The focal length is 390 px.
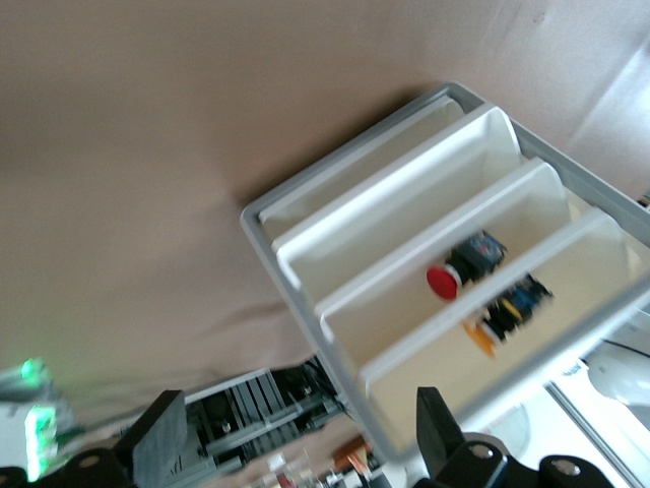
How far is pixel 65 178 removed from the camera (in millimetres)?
312

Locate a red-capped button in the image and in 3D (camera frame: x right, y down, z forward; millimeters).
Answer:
(444,283), at (113, 34, 383)

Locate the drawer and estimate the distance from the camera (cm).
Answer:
(386, 178), 37.0 cm

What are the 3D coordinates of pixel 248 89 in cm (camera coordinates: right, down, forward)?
(-6.8, -13.5, 33.5)

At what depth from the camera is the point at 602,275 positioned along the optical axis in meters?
0.337

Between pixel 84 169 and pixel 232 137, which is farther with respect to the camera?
pixel 232 137

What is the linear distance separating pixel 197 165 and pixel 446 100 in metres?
0.276

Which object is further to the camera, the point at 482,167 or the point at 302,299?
the point at 482,167

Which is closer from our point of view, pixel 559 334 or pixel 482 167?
pixel 559 334

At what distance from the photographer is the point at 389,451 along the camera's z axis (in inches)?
11.32

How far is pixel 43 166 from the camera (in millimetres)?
297

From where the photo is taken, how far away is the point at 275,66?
0.332 meters

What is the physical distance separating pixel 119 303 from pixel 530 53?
57.7 centimetres

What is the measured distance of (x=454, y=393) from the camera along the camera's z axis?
337mm

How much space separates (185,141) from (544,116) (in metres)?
0.547

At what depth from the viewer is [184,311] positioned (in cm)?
51.7

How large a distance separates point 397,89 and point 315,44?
0.392 ft

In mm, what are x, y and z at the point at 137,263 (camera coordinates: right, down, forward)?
(-203, 16, 416)

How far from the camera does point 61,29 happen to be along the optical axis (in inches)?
9.62
